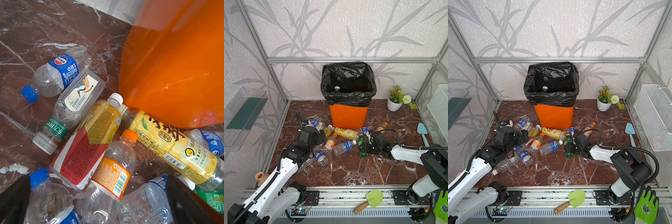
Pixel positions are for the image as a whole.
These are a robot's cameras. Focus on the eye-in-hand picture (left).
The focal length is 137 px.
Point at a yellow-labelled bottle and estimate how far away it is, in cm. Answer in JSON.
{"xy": [175, 148], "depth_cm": 26.2}
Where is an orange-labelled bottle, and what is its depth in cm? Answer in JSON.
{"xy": [112, 174], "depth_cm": 21.9}
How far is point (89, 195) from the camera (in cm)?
21.2
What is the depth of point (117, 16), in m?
0.477
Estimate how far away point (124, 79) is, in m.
0.326
